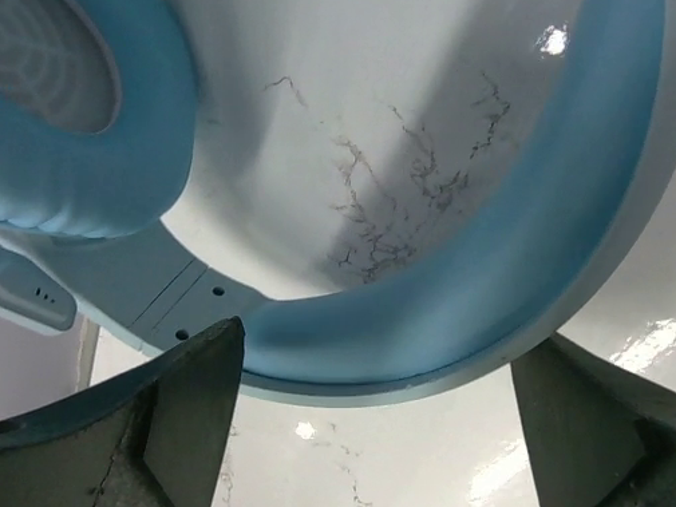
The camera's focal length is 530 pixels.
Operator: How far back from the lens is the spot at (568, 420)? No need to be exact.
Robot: approx. 10 centimetres
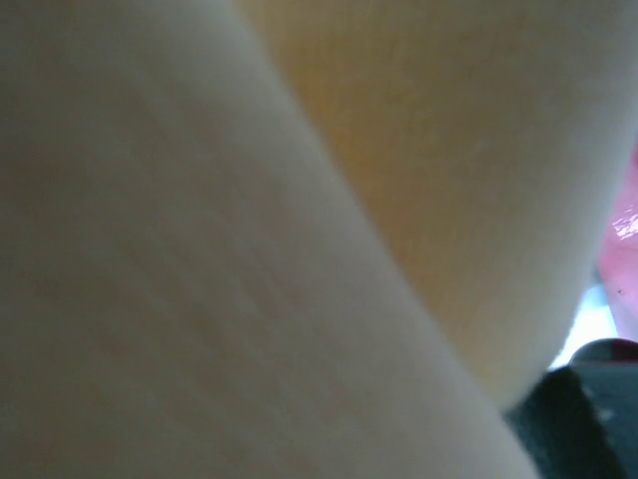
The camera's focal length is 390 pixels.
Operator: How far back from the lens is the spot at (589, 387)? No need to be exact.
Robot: approx. 3 centimetres
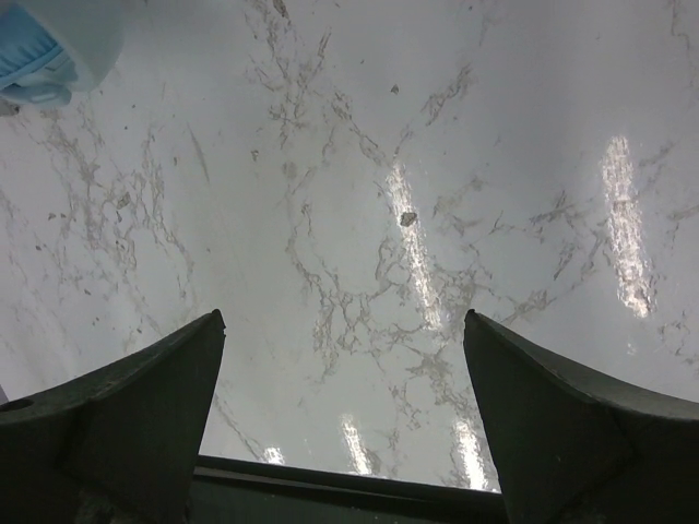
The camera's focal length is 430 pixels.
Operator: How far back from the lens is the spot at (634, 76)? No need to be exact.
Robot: approx. 21 centimetres
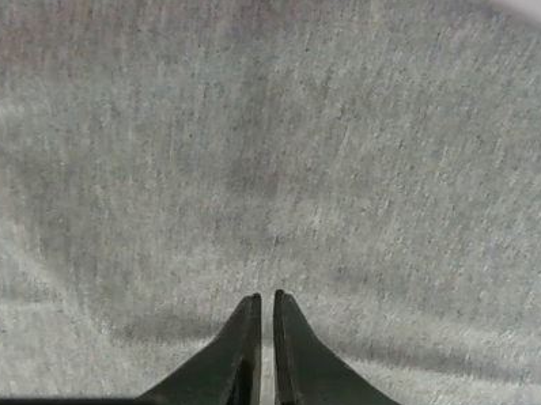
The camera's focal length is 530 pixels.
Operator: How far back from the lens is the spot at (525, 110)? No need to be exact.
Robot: approx. 15 centimetres
